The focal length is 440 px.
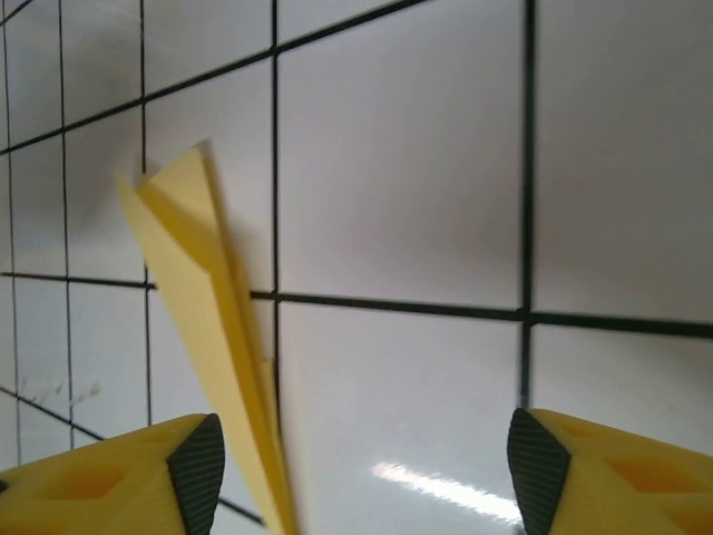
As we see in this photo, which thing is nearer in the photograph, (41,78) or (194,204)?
(194,204)

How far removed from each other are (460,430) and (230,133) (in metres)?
0.15

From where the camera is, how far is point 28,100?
324 millimetres

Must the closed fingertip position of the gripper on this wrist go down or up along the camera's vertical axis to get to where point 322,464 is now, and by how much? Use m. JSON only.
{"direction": "down", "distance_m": 0.041}

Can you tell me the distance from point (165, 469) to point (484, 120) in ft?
0.39

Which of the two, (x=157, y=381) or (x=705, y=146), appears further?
(x=157, y=381)

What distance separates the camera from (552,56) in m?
0.12

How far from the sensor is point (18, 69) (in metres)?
0.33

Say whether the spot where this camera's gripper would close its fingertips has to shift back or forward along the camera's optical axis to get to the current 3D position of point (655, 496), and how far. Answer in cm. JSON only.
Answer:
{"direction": "back", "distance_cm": 3.5}

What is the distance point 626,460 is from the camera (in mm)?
70

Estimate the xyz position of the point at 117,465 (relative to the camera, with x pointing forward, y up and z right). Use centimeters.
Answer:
(7.0, -3.1, -3.9)

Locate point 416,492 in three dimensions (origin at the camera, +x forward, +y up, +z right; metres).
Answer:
(0.148, -0.074, 0.020)

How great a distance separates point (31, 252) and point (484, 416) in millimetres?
351

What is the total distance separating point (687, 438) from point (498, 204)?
75 millimetres

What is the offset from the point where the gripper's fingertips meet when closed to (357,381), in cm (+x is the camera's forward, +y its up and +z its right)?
(6.8, -0.6, -0.2)

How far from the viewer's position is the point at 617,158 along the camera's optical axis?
0.11 metres

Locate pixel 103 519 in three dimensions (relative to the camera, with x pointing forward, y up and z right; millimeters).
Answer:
(56, -32, -33)

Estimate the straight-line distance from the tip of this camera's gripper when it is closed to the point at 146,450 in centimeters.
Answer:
4.2

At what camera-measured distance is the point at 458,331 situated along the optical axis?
13.8 centimetres

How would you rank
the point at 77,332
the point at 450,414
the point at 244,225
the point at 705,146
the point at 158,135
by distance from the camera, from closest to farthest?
the point at 705,146 → the point at 450,414 → the point at 244,225 → the point at 158,135 → the point at 77,332

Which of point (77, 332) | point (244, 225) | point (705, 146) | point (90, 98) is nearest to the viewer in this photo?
point (705, 146)

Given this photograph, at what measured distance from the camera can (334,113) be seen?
0.16m

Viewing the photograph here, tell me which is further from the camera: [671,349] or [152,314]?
[152,314]

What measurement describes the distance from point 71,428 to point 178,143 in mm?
221

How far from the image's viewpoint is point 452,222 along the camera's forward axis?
0.450 feet

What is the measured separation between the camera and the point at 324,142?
6.49 inches

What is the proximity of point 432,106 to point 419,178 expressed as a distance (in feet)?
0.07
